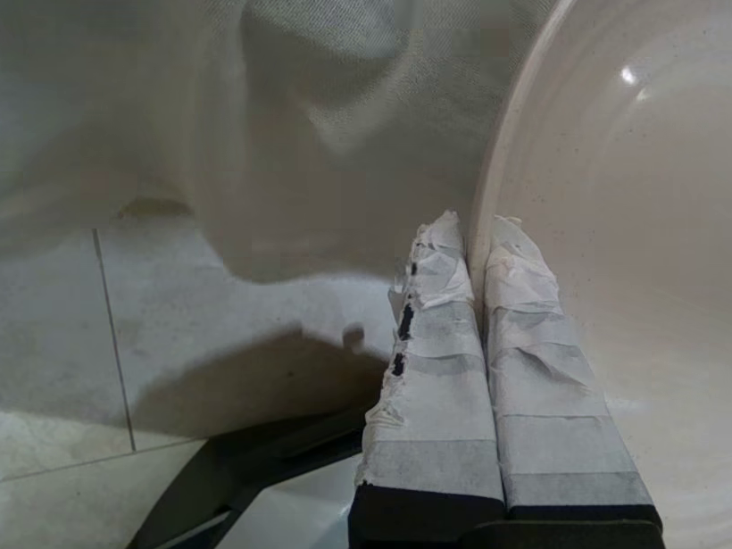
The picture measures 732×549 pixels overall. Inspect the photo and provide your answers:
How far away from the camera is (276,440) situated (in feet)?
1.668

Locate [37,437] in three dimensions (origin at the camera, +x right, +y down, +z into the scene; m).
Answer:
(-0.328, 0.165, 0.618)

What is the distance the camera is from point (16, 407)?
605 mm

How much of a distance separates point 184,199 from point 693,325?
521mm

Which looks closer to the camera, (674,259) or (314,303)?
(674,259)

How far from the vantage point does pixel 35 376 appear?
60.4cm

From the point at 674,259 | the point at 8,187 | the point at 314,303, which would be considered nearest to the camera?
the point at 674,259

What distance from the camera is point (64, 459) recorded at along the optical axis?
0.631 meters

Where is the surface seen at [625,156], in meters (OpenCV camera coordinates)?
(0.076, -0.034, 0.159)

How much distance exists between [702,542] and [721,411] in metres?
0.041

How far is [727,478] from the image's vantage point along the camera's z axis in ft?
0.556

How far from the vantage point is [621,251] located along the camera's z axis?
0.164 meters

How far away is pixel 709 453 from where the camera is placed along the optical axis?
172 mm

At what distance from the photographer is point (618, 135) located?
15.6cm

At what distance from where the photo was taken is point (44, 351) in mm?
602

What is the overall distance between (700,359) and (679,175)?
0.060m

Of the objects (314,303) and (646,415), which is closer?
(646,415)

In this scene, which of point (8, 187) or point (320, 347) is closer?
point (8, 187)

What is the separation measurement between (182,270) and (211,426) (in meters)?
0.185

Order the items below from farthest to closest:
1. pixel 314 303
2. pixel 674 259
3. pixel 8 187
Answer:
pixel 314 303 → pixel 8 187 → pixel 674 259

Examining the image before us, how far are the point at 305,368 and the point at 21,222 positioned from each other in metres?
0.322

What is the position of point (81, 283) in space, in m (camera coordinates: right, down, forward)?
(-0.276, 0.008, 0.598)

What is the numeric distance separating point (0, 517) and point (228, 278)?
1.077ft
